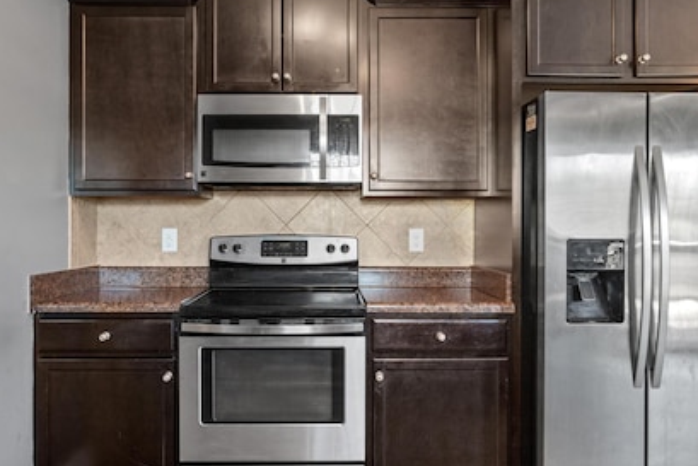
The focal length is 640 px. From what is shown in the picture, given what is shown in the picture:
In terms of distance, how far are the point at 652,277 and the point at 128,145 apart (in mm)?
2318

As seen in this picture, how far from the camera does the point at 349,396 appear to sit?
8.46 ft

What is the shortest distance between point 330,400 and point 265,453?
33cm

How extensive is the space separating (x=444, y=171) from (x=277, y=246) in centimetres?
90

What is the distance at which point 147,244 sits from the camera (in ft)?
10.9

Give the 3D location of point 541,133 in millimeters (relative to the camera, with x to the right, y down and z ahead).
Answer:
(747, -384, 2487)

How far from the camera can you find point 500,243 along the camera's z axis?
2880 millimetres

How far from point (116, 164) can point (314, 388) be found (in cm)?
140

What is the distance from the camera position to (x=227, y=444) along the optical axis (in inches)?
100

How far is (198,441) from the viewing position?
255 cm

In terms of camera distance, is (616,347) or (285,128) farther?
(285,128)

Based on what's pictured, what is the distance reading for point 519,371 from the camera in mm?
2617

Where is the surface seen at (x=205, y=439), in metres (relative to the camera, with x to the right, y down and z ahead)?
(-0.58, 0.83, 2.55)

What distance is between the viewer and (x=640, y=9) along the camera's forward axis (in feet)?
8.86

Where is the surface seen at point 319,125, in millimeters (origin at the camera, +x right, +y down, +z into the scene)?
(-135, -497, 2942)

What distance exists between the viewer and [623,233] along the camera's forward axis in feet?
8.11

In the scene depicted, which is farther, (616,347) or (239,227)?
(239,227)

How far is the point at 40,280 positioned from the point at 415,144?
176 cm

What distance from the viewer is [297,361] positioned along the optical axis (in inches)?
102

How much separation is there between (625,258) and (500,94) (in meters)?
0.91
